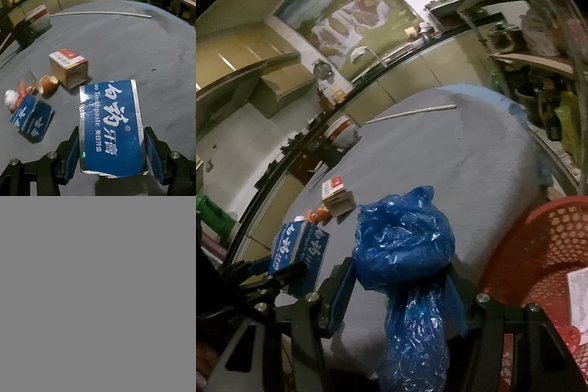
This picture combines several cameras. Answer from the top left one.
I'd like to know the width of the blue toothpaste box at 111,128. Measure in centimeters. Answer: 5.2
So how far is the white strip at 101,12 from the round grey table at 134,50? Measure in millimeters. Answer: 291
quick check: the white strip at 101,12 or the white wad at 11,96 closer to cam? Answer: white wad
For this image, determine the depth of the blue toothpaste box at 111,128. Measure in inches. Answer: 4.1
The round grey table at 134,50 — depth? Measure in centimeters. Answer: 29.5
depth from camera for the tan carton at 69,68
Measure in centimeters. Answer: 21.9
